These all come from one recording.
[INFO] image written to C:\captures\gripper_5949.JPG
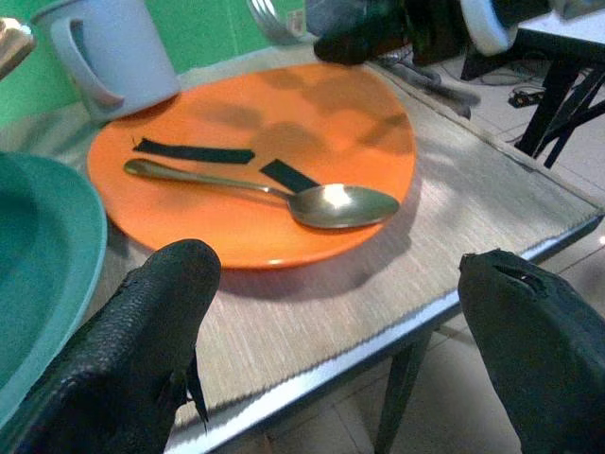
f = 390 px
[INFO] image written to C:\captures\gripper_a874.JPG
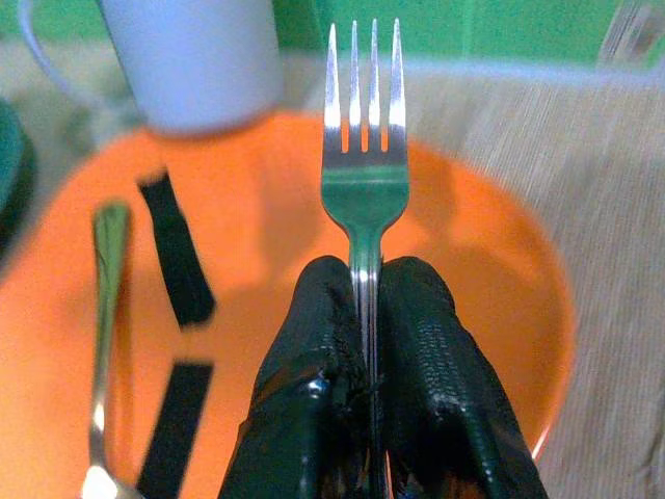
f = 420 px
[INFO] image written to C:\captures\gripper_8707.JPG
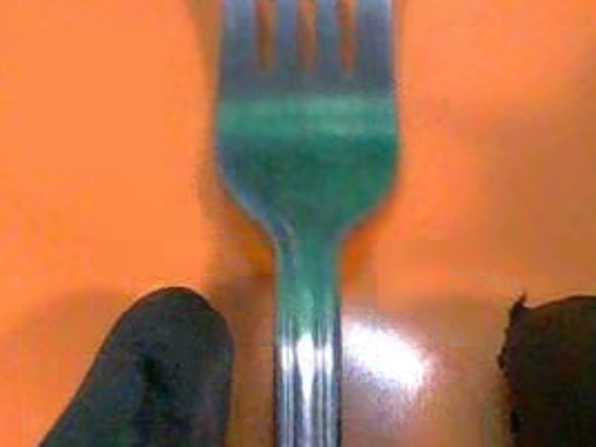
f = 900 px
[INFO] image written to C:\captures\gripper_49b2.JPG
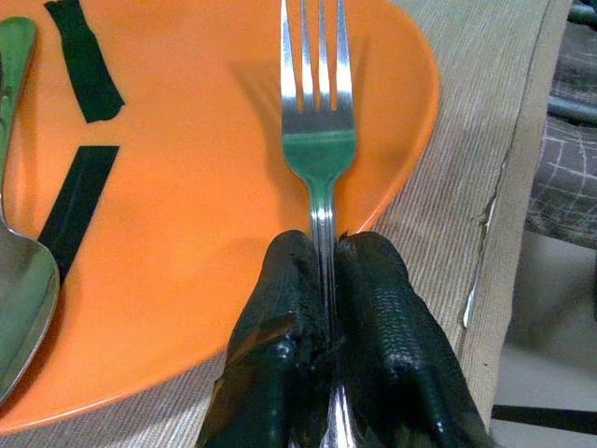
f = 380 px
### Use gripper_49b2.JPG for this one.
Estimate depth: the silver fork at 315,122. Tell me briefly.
Looks like 120 millimeters.

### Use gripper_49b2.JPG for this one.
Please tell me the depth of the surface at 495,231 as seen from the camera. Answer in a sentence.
The surface at 495,231 sits about 120 millimeters away.

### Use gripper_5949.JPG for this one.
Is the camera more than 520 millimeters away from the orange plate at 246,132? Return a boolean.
false

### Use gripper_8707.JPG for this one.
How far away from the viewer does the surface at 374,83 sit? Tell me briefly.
Approximately 124 millimeters.

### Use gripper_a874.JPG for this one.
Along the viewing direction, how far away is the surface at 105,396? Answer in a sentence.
The camera is 149 millimeters from the surface at 105,396.

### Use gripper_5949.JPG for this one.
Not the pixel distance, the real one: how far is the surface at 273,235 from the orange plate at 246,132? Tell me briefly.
~115 millimeters

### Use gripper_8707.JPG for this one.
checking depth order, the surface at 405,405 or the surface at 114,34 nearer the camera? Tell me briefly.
The surface at 405,405, I think.

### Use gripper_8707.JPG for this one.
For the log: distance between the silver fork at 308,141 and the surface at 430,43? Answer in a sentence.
My estimate is 25 millimeters.

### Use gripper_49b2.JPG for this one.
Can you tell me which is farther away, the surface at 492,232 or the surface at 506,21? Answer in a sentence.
My answer is the surface at 506,21.

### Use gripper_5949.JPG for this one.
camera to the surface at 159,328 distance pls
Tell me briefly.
Estimated at 69 millimeters.

